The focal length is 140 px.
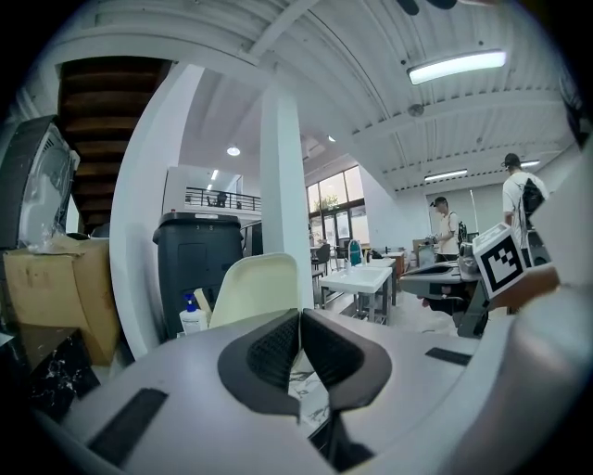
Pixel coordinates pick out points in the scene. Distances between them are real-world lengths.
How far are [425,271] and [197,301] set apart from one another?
0.650 m

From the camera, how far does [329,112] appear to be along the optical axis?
1.452 meters

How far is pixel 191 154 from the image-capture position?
4089mm

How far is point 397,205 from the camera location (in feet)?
14.578

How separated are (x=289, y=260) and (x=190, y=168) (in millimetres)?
6870

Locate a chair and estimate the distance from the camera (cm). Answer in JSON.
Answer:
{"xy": [255, 288], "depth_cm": 14.0}

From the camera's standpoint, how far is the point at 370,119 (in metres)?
1.580

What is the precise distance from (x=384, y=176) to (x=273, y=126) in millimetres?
3601

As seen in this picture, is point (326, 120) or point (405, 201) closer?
point (326, 120)

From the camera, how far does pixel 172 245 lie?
0.615m

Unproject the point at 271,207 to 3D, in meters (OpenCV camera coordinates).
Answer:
(-0.169, -0.192, 0.842)

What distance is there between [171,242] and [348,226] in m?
6.074

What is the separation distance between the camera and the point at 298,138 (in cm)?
91.9

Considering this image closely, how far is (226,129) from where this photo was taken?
11.827 ft

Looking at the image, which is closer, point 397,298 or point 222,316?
point 222,316

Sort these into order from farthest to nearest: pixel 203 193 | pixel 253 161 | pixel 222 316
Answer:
pixel 253 161 > pixel 203 193 > pixel 222 316

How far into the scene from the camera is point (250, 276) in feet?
0.477

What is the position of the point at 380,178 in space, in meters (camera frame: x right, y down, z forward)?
(2.162, -1.586, 3.231)
